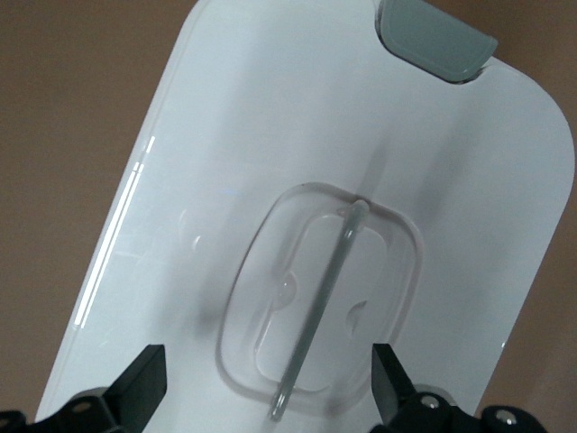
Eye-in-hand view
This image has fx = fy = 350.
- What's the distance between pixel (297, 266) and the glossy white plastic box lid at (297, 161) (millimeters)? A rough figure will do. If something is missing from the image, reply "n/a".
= 57
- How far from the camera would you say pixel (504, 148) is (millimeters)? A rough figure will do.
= 201
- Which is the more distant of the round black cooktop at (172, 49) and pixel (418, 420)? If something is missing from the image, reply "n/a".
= n/a
